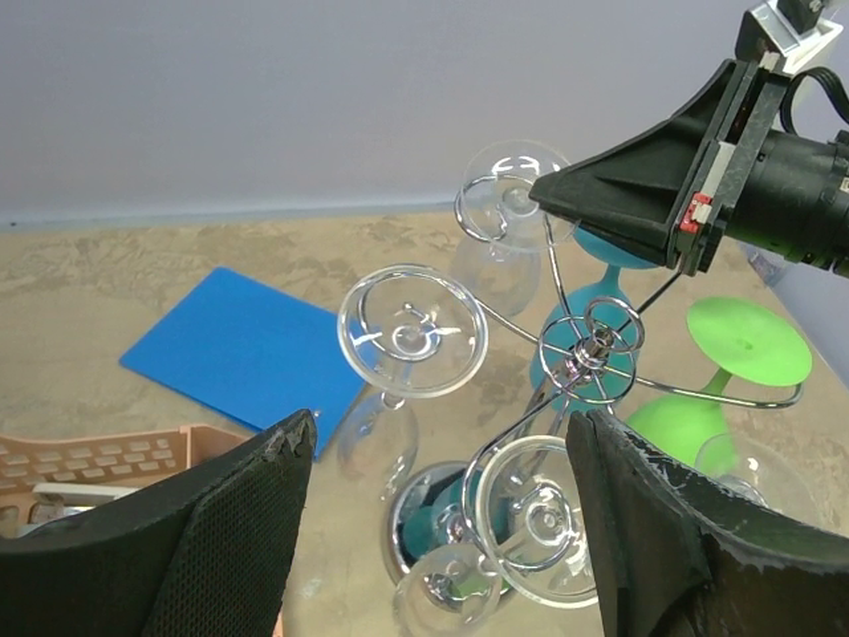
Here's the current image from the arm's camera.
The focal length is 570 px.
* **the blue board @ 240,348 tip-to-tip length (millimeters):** 224
